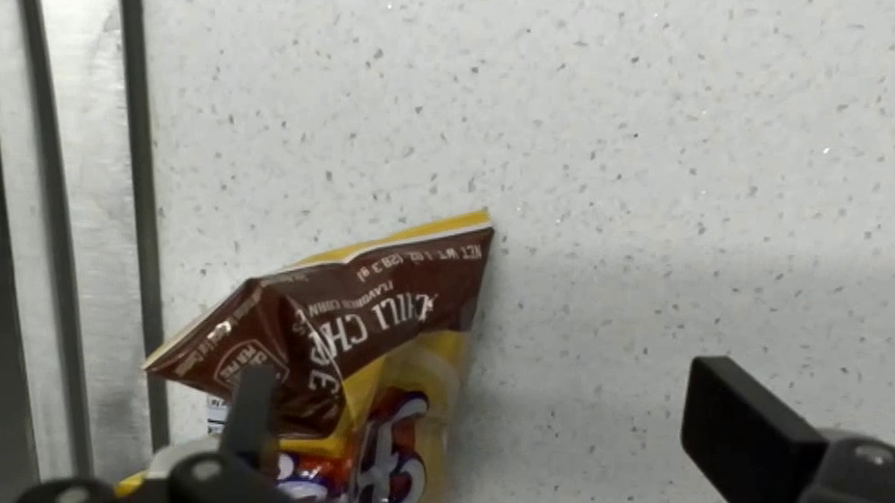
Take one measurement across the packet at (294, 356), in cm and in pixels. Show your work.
Actual size: about 9.4 cm
Edges: (176, 335), (460, 386)
Apparent size = sqrt((460 - 176)^2 + (386 - 335)^2) = 289 px
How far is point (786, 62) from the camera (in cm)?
24.3
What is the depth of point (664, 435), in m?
0.283
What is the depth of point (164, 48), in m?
0.239
